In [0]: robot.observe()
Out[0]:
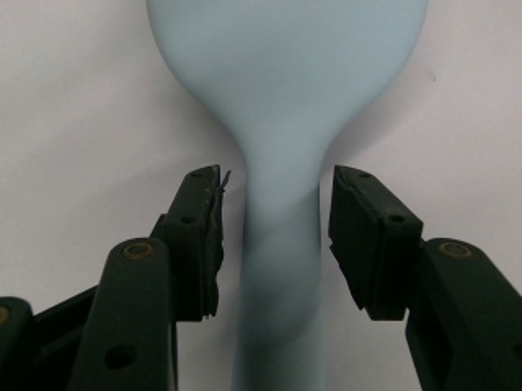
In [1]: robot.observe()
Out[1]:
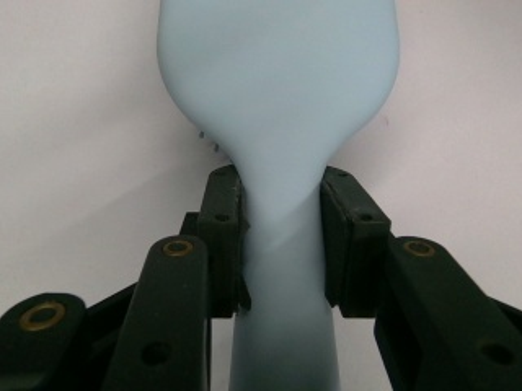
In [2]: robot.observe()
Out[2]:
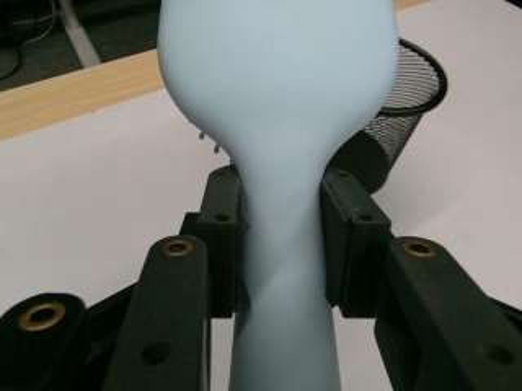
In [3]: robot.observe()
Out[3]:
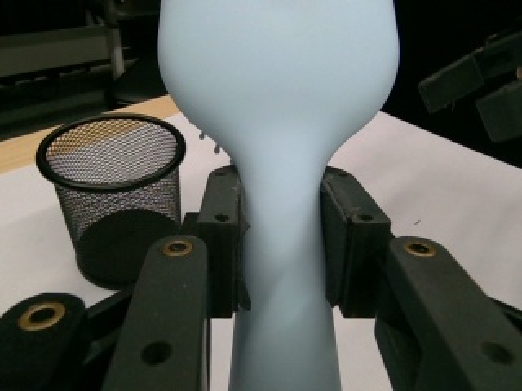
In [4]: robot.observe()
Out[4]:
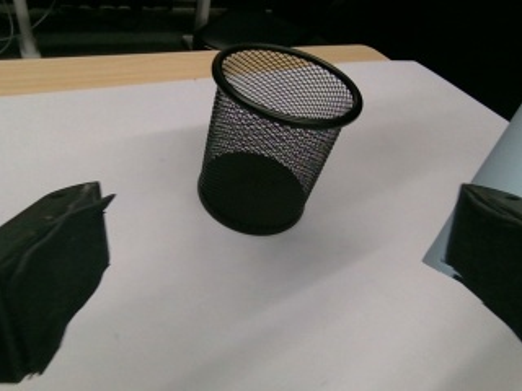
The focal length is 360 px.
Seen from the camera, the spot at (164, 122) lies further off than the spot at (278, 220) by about 65 mm.
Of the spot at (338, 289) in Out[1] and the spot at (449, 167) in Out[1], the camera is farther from the spot at (449, 167) in Out[1].
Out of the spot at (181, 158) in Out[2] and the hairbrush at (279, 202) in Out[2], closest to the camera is the hairbrush at (279, 202) in Out[2].
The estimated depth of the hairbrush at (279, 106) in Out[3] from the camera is 97 mm.
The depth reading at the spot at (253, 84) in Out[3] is 95 mm.
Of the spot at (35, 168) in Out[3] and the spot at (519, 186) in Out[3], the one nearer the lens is the spot at (35, 168) in Out[3].
